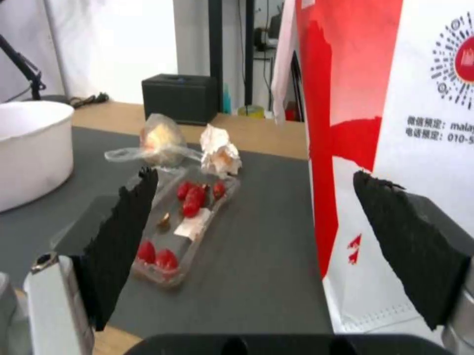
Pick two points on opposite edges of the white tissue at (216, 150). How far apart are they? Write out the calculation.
True size ≈ 7.5 cm
Opposite edges: (203, 151), (237, 149)
Size in pixels = √((237 − 203)² + (151 − 149)²) = 34 px
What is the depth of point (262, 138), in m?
0.655
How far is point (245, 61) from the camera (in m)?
1.437
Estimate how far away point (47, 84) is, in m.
0.984
